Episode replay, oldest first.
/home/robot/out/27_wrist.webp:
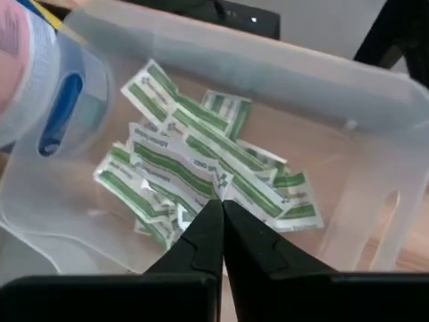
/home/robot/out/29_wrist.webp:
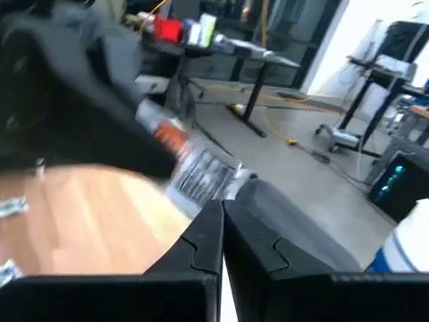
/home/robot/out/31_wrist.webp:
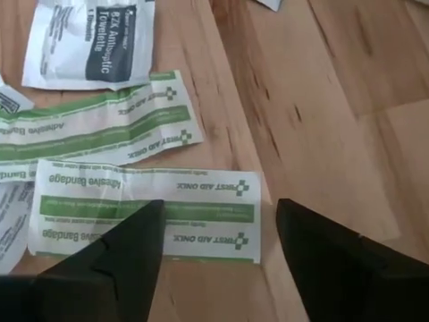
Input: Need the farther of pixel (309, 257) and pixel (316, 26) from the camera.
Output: In this photo, of pixel (309, 257) and pixel (316, 26), the more distant one is pixel (316, 26).
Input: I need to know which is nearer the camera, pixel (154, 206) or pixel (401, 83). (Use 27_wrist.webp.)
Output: In the depth comparison of pixel (154, 206) and pixel (401, 83), the closer one is pixel (401, 83).
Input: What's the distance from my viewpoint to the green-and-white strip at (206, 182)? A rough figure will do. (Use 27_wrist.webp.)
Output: Relative to the camera, the green-and-white strip at (206, 182) sits at a depth of 0.19 m.
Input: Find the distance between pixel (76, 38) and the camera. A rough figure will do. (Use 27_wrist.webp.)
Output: The distance between the lens and pixel (76, 38) is 0.17 m.
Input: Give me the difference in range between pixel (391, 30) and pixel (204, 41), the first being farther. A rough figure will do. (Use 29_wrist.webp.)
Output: From the viewpoint, pixel (391, 30) is farther than pixel (204, 41) by approximately 0.76 m.
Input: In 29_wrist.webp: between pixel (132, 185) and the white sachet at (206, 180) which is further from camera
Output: Of pixel (132, 185) and the white sachet at (206, 180), the more remote from the camera is pixel (132, 185).
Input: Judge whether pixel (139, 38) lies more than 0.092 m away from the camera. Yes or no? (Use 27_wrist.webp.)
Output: Yes
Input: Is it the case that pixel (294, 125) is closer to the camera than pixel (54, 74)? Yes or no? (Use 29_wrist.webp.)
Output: No
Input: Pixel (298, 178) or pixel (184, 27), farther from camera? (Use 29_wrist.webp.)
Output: Depth comparison of pixel (298, 178) and pixel (184, 27): the farther is pixel (298, 178).
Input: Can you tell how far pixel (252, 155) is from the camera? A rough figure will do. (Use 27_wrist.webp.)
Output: Looking through the camera, pixel (252, 155) is about 0.18 m away.
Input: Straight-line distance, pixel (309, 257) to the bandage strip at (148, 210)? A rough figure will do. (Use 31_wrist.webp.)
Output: In the real scene, pixel (309, 257) and the bandage strip at (148, 210) are separated by 0.05 m, point to point.
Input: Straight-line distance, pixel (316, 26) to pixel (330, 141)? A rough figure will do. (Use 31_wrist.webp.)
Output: Pixel (330, 141) lies at a distance from pixel (316, 26) of about 0.04 m.
